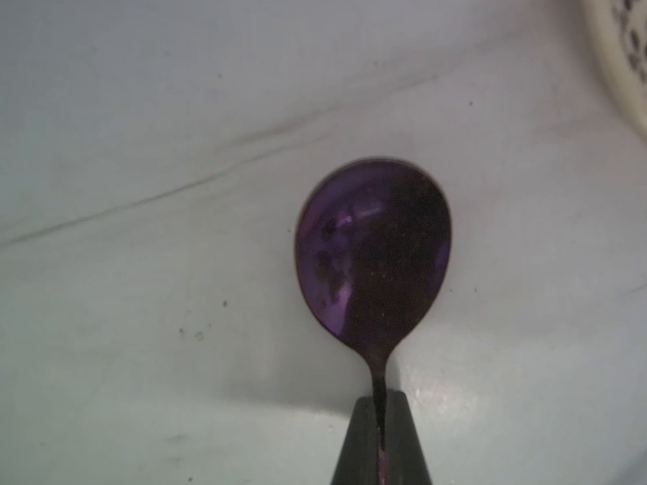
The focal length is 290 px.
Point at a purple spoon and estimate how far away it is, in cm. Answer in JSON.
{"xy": [373, 231], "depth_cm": 8.2}
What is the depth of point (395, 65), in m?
0.073
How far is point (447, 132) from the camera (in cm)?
7.7
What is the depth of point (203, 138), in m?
0.074
